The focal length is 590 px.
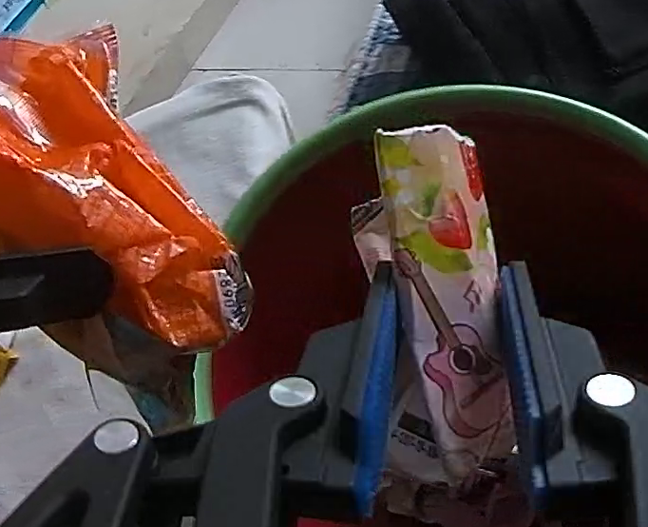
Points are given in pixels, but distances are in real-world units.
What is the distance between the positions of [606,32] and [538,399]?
28.3cm

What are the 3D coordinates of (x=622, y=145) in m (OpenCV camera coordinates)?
(0.131, -0.049, 0.229)

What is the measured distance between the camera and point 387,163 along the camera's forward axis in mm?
119

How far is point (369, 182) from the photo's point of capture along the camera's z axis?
0.306 m

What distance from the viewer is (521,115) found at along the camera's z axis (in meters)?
0.259

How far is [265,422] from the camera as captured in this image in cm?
8.2

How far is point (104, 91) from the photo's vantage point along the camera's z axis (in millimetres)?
172

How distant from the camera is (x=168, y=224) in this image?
0.155 metres

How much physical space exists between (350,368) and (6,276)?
0.086 meters

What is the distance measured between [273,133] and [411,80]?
14.4cm

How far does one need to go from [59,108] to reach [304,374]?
0.114 meters

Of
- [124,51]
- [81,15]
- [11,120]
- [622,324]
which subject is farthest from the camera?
[124,51]

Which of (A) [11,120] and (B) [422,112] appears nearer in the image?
(A) [11,120]

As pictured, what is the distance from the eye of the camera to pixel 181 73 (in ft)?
4.314

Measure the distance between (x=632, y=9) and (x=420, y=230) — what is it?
0.916 ft

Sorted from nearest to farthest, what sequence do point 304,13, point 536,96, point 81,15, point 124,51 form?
1. point 536,96
2. point 81,15
3. point 124,51
4. point 304,13

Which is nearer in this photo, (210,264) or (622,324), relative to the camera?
(210,264)

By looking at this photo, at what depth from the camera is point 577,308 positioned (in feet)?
1.060

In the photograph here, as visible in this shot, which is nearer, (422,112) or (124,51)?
(422,112)

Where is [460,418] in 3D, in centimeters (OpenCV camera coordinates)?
(2.6, 3.2, 11.3)

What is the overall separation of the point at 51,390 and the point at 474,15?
39.0cm

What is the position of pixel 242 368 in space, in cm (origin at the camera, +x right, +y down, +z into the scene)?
(-4.1, 5.2, 28.6)

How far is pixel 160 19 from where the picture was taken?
3.996 ft
